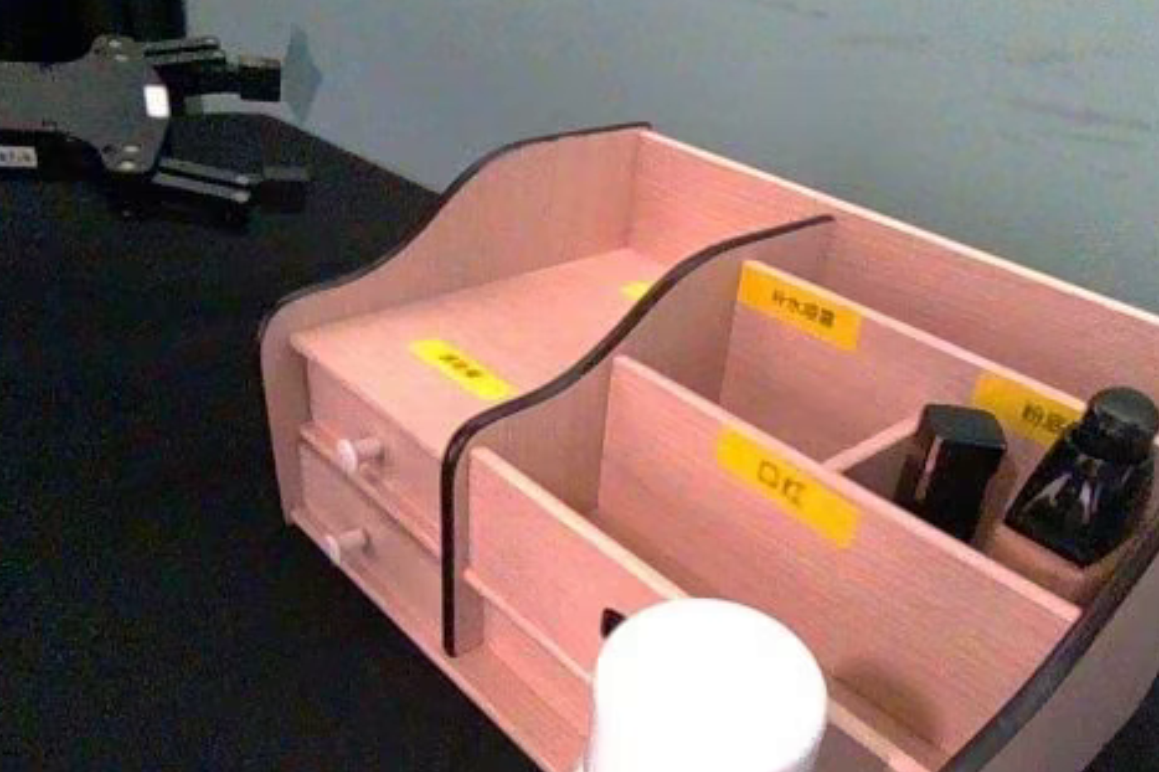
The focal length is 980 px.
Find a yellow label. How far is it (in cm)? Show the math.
Pixel: (765, 472)
Endpoints: (720, 439), (854, 533)
Apparent span = √((854 − 720)² + (533 − 439)²) = 164 px
Physical span ≈ 4.9 cm
Distance from the camera = focal length × physical span ÷ apparent span = 980 × 4.9 ÷ 164 = 29.3 cm
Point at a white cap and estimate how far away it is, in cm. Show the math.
Pixel: (711, 696)
Endpoints: (593, 720), (818, 746)
Apparent span = √((818 − 593)² + (746 − 720)²) = 226 px
Physical span ≈ 3.6 cm
Distance from the camera = focal length × physical span ÷ apparent span = 980 × 3.6 ÷ 226 = 15.6 cm
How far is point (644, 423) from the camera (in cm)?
31.3
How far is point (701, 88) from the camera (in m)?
0.543
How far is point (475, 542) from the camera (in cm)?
30.8
